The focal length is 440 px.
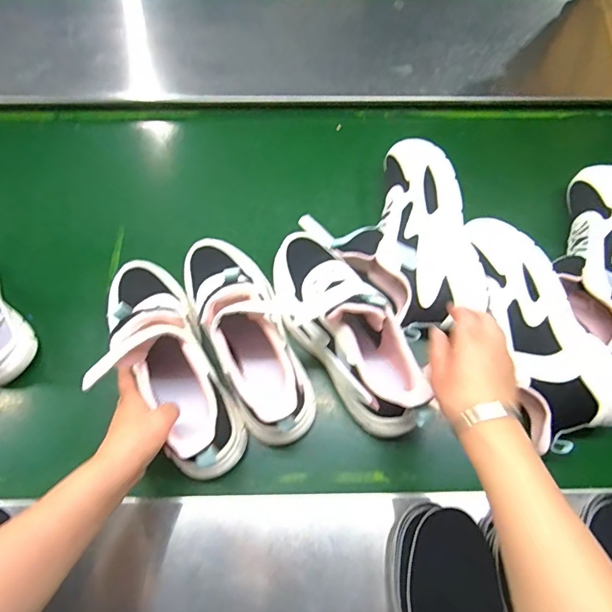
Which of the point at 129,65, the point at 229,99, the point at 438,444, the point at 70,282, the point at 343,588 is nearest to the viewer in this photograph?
the point at 343,588

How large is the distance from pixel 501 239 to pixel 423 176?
123 mm

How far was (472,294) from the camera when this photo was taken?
19.86 inches

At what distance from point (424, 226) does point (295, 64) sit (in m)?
0.393

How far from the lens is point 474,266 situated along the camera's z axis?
512 millimetres

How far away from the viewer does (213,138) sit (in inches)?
25.78

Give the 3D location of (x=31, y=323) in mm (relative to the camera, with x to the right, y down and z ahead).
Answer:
(-365, 23, 584)

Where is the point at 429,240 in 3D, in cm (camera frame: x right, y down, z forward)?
(14.8, -7.8, 52.4)

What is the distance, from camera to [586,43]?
794mm

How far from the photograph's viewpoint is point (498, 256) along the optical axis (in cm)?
50.7

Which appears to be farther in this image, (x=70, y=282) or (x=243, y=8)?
(x=243, y=8)

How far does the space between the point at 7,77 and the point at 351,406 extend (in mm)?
705

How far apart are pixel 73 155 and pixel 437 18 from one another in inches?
25.38

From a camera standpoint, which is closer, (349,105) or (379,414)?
(379,414)

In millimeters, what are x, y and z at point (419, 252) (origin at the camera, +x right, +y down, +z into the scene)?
(135, -63, 521)

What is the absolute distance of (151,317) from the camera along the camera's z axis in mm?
424

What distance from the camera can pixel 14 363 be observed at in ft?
1.713

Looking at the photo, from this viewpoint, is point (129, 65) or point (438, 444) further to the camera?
point (129, 65)

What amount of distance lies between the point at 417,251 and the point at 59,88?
24.44 inches

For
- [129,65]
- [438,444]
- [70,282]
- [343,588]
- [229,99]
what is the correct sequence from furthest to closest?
[129,65] → [229,99] → [70,282] → [438,444] → [343,588]

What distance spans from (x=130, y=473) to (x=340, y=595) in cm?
23.8

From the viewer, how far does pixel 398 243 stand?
0.533 meters

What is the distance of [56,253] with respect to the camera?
0.610 m
